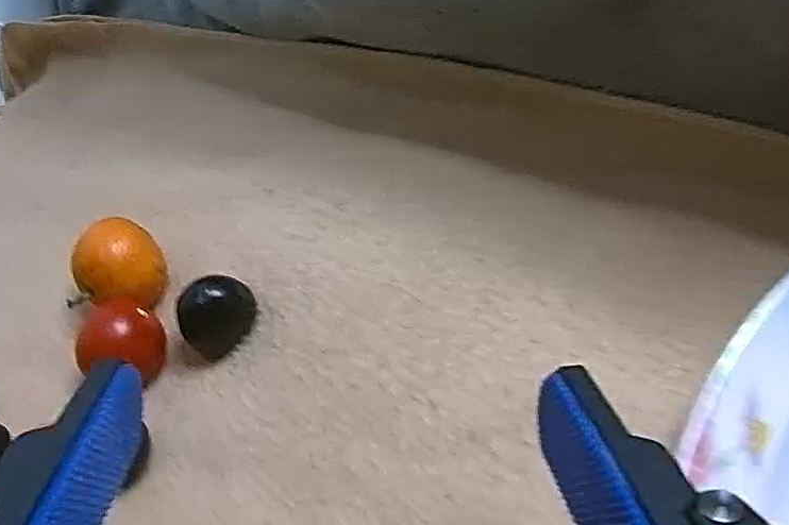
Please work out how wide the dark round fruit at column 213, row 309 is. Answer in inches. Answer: approximately 1 inch
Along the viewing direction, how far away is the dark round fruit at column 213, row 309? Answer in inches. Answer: approximately 8 inches
